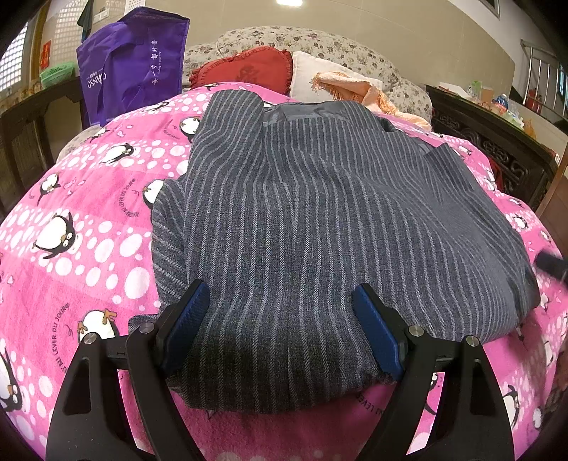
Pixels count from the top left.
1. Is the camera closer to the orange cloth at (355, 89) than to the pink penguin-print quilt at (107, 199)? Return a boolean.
false
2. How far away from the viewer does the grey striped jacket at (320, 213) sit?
~143 millimetres
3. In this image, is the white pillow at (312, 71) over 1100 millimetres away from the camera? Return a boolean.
false
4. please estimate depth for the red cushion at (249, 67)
~651 millimetres
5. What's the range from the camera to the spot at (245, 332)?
~93 millimetres
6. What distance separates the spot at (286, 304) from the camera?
~108 millimetres
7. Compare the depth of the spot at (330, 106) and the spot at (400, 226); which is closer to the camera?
the spot at (400, 226)
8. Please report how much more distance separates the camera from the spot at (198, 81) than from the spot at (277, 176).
~483 millimetres
